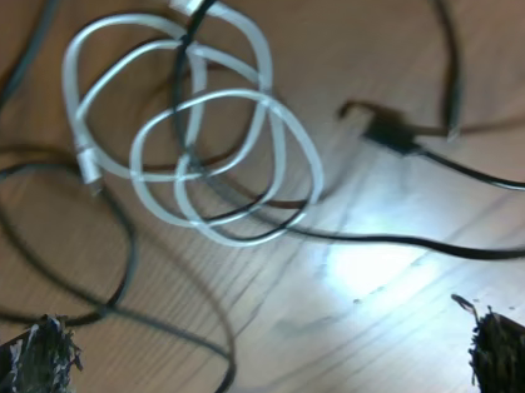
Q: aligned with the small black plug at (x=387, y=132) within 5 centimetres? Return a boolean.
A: false
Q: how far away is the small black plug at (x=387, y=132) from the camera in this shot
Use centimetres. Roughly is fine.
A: 23 centimetres
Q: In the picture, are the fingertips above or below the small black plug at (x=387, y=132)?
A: below
